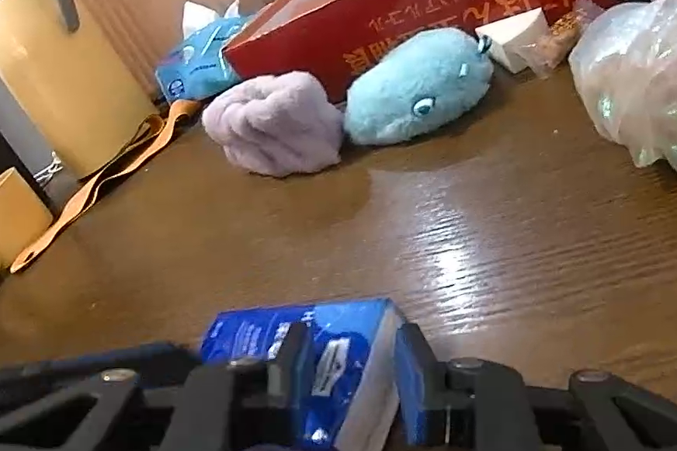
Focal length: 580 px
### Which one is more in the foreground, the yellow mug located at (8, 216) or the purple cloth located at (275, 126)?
purple cloth

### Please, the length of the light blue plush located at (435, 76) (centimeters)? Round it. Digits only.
9

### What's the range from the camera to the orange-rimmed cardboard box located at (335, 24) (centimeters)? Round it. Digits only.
36

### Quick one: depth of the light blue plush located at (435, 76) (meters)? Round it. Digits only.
0.29

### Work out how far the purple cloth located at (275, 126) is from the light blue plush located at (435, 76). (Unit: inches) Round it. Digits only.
4

